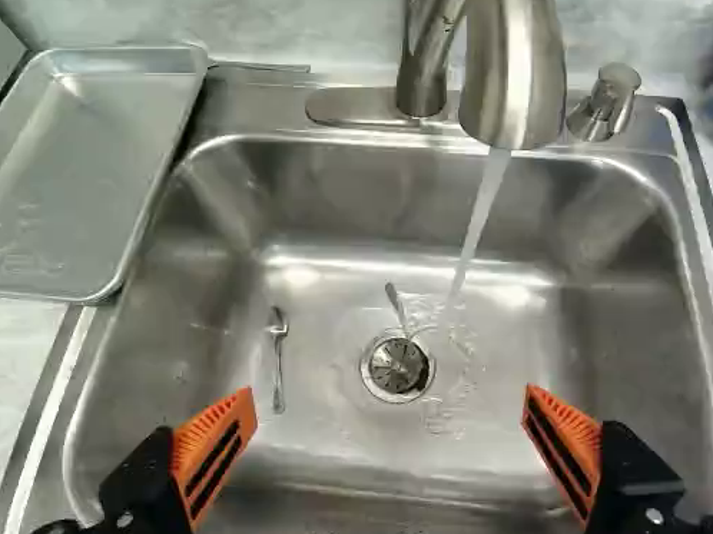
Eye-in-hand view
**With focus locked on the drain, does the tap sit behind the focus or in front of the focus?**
in front of the focus

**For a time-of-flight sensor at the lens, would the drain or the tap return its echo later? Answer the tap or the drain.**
the drain

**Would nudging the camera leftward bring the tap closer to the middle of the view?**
no

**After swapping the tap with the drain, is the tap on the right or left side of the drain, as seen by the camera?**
left

